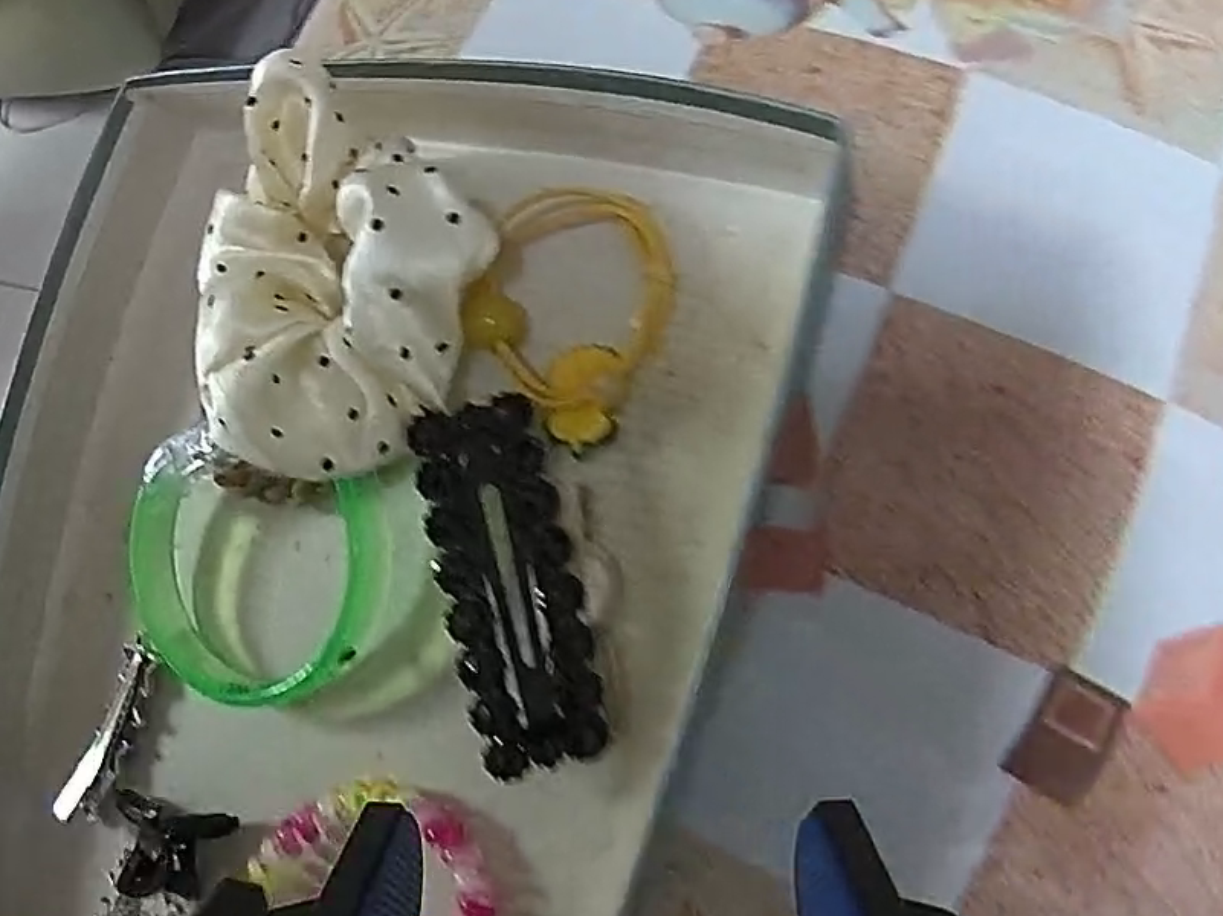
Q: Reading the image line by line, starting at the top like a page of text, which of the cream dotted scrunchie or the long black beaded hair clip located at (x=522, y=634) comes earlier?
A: the cream dotted scrunchie
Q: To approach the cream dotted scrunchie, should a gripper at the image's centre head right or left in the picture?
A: left
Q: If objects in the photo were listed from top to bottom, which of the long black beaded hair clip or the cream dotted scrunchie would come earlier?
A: the cream dotted scrunchie
